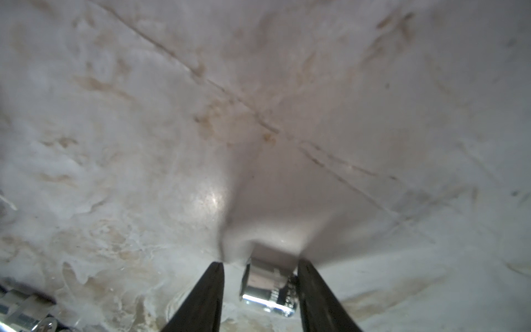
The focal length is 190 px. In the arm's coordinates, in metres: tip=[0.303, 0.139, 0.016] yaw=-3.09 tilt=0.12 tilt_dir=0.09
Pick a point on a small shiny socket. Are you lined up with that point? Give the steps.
Small shiny socket: at (268, 291)
Where the gripper would land: (262, 271)
Error right in the image ≈ 0.004 m
Error up in the image ≈ 0.003 m
Image right, in the arm's axes = (cos(yaw), sin(yaw)) = (cos(-3.09), sin(-3.09)) = (-0.999, -0.052)
Image up, in the arm's axes = (-sin(yaw), cos(yaw)) = (0.052, -0.999)
Move = error right · image right + error up · image up = 0.004 · (-0.999, -0.052) + 0.003 · (0.052, -0.999) = (-0.004, -0.003) m
Goal = tip + move = (0.303, 0.139) + (-0.004, -0.003) = (0.299, 0.136) m
Distance to move = √((-0.004)² + (-0.003)²) = 0.005 m
Lined up (within 0.02 m)? 0.005 < 0.02, so yes
